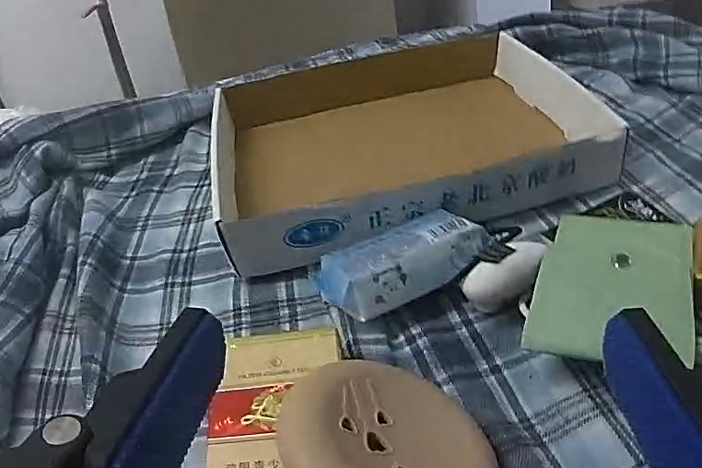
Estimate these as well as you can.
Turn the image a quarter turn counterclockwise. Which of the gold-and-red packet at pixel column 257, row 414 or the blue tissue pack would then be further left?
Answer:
the blue tissue pack
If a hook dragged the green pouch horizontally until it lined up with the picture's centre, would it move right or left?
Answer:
left
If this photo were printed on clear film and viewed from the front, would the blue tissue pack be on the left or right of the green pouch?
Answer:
left
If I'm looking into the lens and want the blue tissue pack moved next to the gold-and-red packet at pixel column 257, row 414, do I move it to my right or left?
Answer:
right
